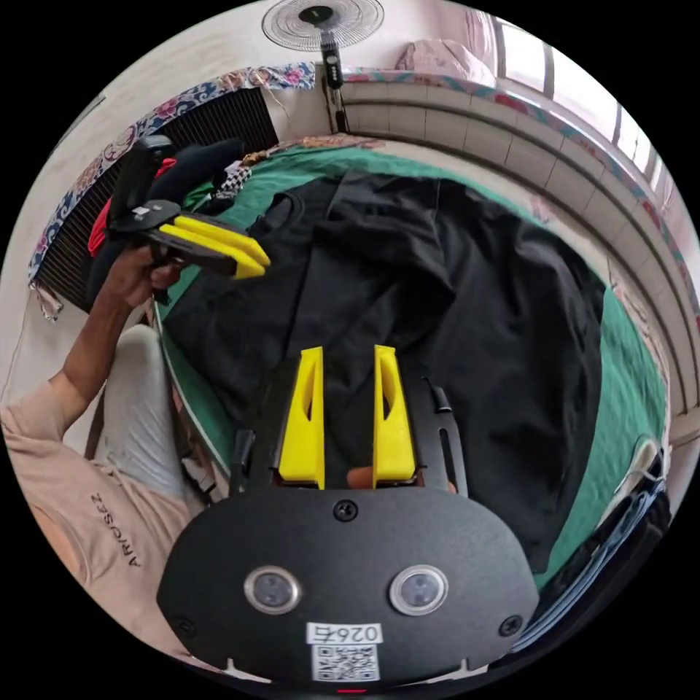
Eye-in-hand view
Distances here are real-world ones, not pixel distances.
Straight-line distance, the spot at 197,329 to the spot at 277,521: 15.6 in.
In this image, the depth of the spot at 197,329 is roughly 12.5 in.
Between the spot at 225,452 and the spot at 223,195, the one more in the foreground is the spot at 225,452.
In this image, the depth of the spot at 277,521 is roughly 1.6 in.
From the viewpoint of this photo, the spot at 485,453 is 8.7 in away.
